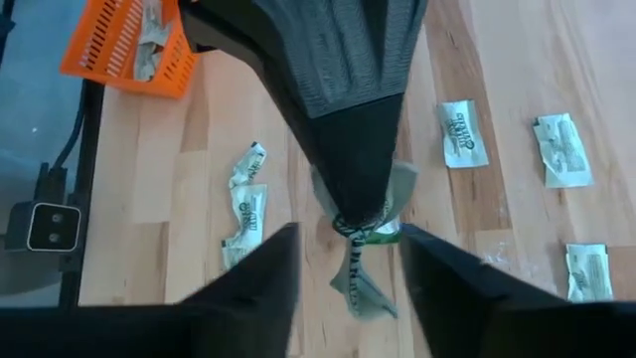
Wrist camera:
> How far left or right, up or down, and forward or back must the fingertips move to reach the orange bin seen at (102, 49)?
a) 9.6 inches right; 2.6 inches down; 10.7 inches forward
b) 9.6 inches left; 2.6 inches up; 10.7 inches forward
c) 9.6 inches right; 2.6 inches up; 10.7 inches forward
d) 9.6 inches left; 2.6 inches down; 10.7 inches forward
b) 9.6 inches left; 2.6 inches up; 10.7 inches forward
